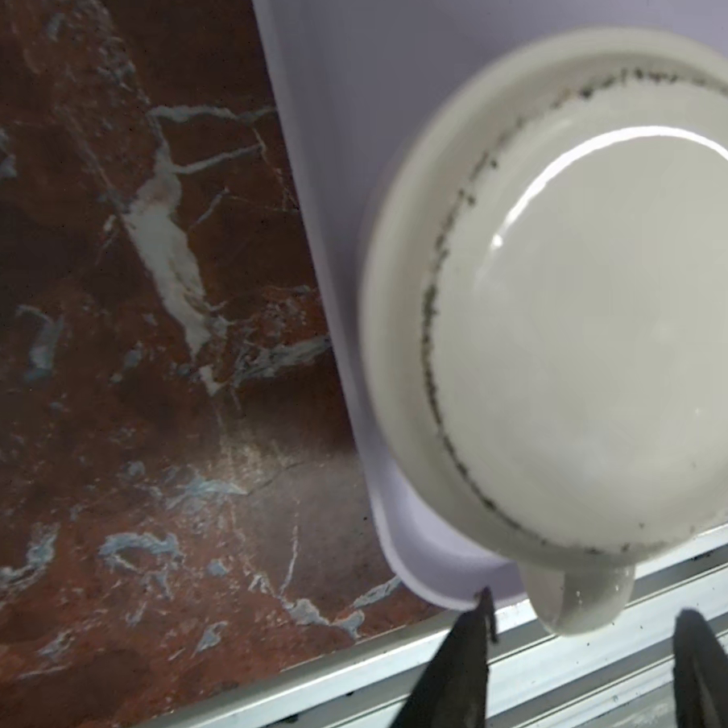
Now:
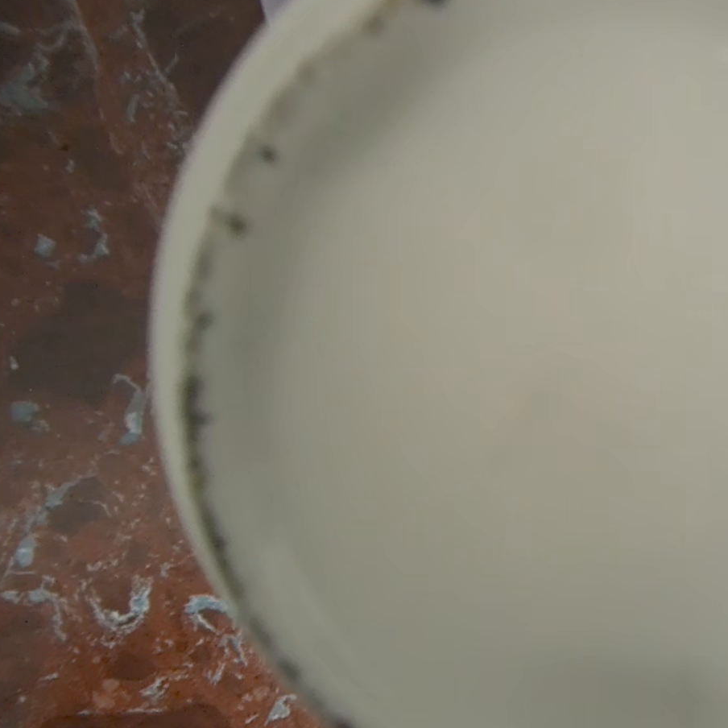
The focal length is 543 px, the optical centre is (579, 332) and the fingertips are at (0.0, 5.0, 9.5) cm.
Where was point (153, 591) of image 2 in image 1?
[59, 537]
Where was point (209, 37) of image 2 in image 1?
out of view
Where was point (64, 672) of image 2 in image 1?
out of view
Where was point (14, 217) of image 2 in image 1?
out of view
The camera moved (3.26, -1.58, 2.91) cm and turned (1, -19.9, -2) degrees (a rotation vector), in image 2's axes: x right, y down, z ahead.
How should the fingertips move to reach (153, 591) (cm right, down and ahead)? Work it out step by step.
Same point in image 1: (59, 537)
Lens distortion: small
Without the rotation = (59, 537) rotated by (-1, 19.9, 2) degrees = (332, 491)
Disparity in x = 332 - 153 = 179 px
Pixels from centre = 332 - 579 = -247 px
Depth = (focal length · move right - pixels from centre · move ahead) / disparity = (543 · 3.26 - (-247) · 2.91) / 179 = (1770.18 - (-718.77)) / 179 = 2488.95 / 179 = 13.9 cm
Right of the camera ≈ -11.0 cm
Down from the camera ≈ 6.2 cm
From the fingertips = (right, down, depth) - fingertips = (-11.0, 6.2, 13.9) - (0.0, 5.0, 9.5) = (-11.0, 1.2, 4.4) cm
Is that point where the fingertips would close? no
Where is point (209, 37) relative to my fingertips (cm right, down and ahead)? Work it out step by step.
Same point in image 1: out of view, so can't triangulate
Estimated depth ≈ 11.2 cm
Right of the camera ≈ -7.7 cm
Down from the camera ≈ -5.7 cm
From the fingertips = (right, down, depth) - fingertips = (-7.7, -5.7, 11.2) - (0.0, 5.0, 9.5) = (-7.7, -10.7, 1.7) cm
Is that point where the fingertips would close? no
